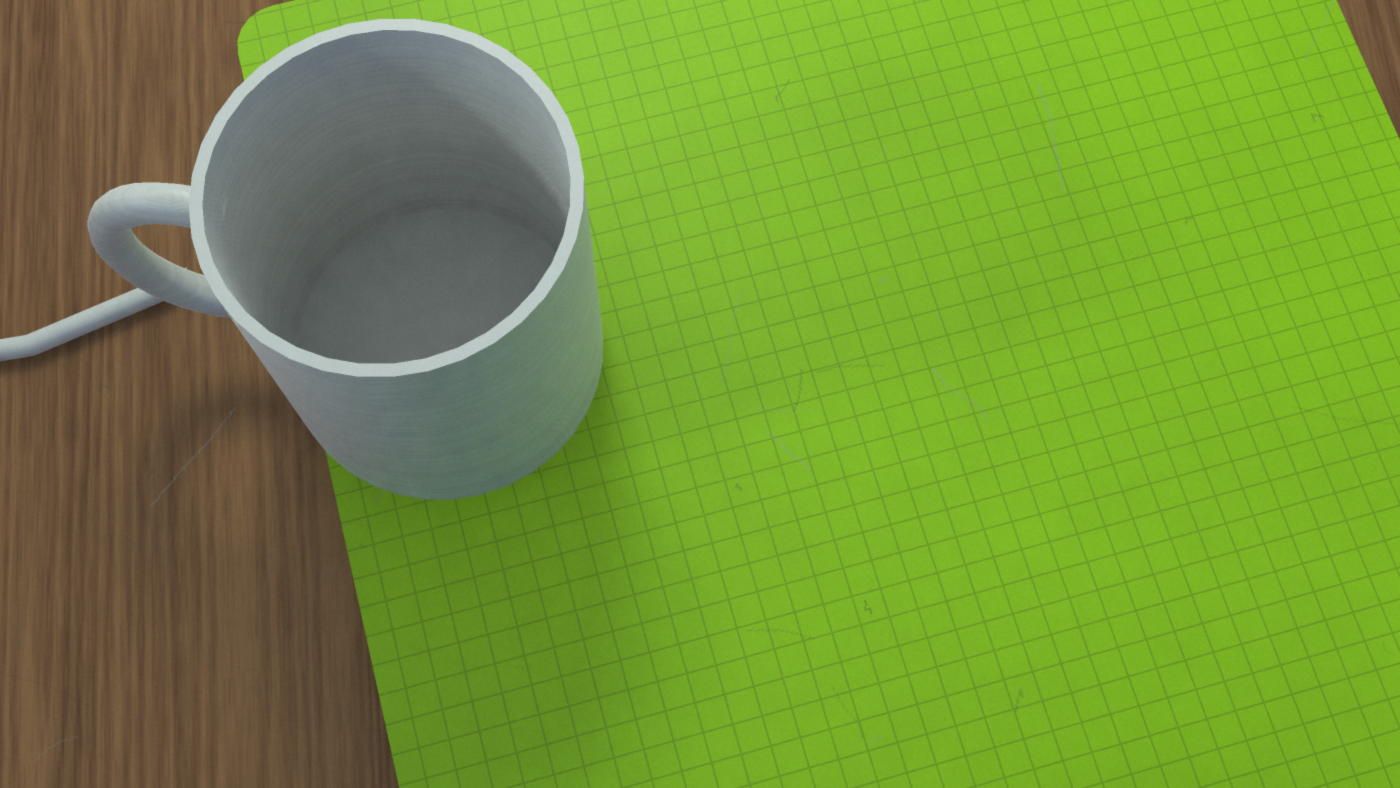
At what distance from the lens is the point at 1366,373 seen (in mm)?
478

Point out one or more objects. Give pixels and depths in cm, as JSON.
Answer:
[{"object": "mug", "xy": [392, 252], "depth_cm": 48.2}]

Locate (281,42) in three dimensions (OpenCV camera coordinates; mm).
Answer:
(-125, -105, 507)

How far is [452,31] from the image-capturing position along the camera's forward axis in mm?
393

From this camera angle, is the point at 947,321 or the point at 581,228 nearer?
the point at 581,228

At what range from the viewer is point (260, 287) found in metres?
0.431

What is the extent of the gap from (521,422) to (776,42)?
0.513ft

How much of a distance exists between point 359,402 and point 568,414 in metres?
0.080

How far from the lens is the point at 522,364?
1.285ft

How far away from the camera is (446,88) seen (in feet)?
1.369

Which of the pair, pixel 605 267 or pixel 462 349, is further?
pixel 605 267

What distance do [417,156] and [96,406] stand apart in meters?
0.116

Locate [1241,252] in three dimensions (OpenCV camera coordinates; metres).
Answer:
(0.156, -0.041, 0.489)

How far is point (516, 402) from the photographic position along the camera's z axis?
410mm

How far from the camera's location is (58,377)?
475 mm

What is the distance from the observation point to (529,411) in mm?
422

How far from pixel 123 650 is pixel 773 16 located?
0.855 ft

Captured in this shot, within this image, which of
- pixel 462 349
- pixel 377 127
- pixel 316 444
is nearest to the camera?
pixel 462 349
